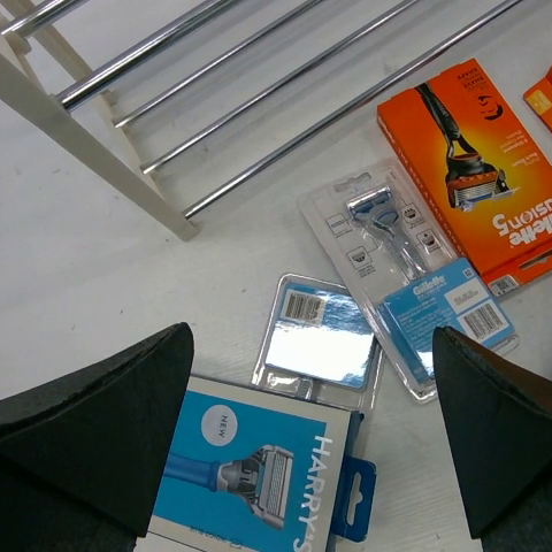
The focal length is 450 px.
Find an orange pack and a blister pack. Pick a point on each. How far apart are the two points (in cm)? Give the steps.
Orange pack: pixel (500, 201), depth ≈ 36.7 cm
Blister pack: pixel (398, 267), depth ≈ 36.6 cm
Gap across the image ≈ 9.9 cm
Depth gap = 36.7 − 36.6 = 0.1 cm
Straight-line distance = √(gap across the image² + depth gap²) = √(9.9² + 0.1²) = 9.9 cm
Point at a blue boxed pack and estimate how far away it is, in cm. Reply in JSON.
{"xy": [260, 472], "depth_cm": 30.8}
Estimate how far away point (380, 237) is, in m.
0.372
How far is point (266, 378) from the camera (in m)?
0.369
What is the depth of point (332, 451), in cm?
29.9
